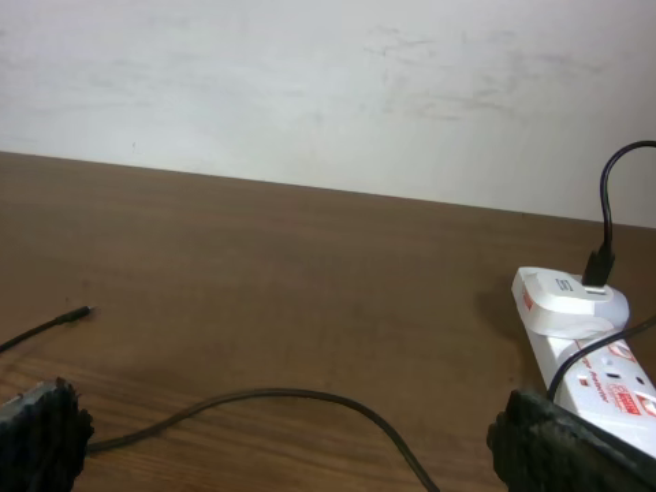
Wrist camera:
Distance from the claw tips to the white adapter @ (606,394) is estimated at 286 millimetres.
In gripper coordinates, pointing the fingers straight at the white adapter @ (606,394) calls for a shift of 202 millimetres right and 136 millimetres down.
